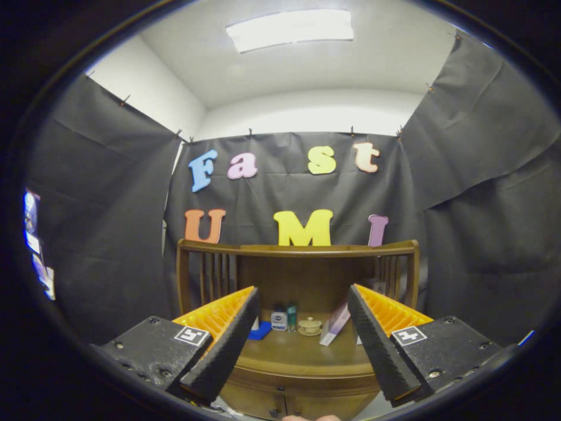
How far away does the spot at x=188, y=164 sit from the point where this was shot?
I'd say 55.6 inches.

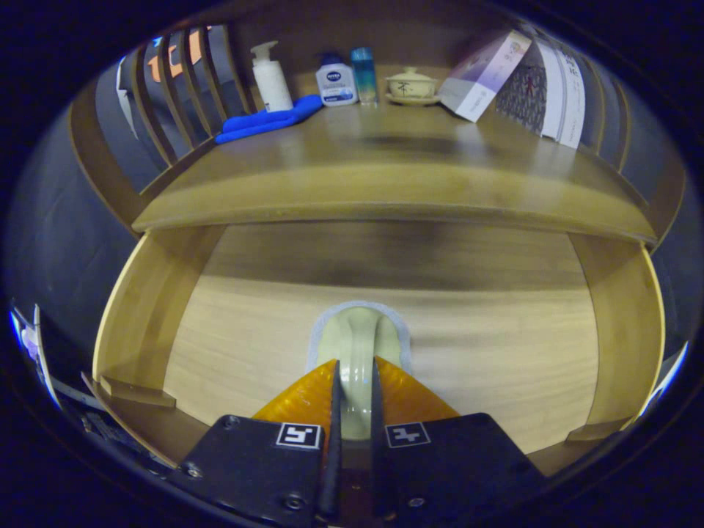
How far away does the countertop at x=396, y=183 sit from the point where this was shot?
I'd say 5.0 inches.

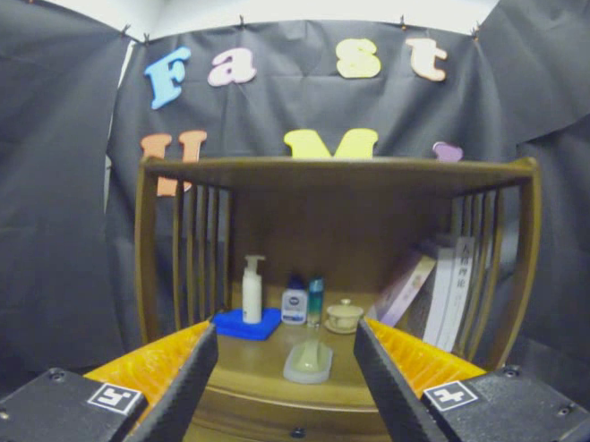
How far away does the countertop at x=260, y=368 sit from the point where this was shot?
I'd say 17.4 inches.

